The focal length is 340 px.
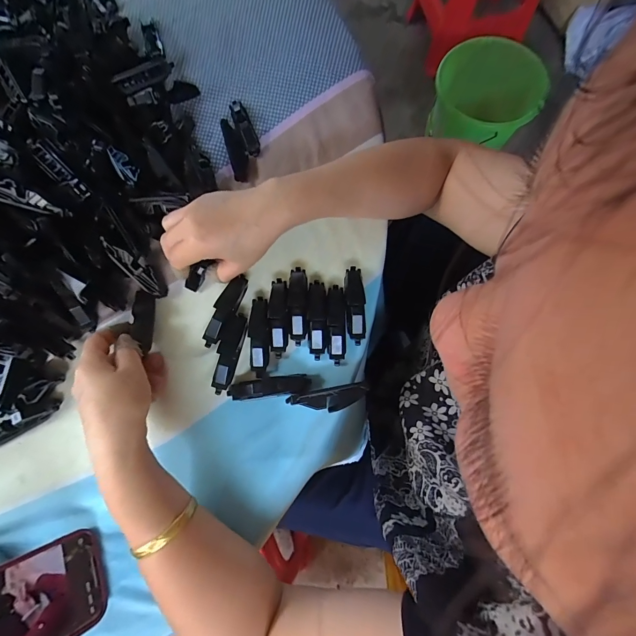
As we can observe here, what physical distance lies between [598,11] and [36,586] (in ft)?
7.41

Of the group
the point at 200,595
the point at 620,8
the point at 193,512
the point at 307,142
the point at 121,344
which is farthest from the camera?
the point at 620,8

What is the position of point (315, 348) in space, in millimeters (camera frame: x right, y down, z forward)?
(-2, 31, 339)

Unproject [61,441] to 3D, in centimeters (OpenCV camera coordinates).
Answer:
(-25.3, 12.2, 33.3)

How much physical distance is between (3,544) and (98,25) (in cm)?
55.0

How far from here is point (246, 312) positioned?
35.9cm

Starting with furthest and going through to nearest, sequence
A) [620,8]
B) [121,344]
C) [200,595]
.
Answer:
1. [620,8]
2. [121,344]
3. [200,595]

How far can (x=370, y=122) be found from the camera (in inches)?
15.89

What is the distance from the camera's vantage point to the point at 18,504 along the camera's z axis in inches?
12.47

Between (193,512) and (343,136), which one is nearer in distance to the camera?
(193,512)

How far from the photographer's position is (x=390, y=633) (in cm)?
25.4

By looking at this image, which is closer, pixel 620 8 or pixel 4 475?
pixel 4 475

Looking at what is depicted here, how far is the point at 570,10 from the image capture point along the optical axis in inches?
54.78

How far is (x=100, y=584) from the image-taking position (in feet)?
0.98

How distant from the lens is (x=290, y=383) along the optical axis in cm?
32.9

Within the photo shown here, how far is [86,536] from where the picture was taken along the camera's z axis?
305 millimetres

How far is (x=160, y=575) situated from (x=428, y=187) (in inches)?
15.91

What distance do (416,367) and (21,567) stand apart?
0.42m

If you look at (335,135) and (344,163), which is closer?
(344,163)

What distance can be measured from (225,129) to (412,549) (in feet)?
1.49

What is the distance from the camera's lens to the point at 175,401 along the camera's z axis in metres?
0.33

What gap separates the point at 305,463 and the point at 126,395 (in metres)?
0.17

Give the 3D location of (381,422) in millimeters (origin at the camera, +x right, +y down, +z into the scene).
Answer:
(90, 149, 480)
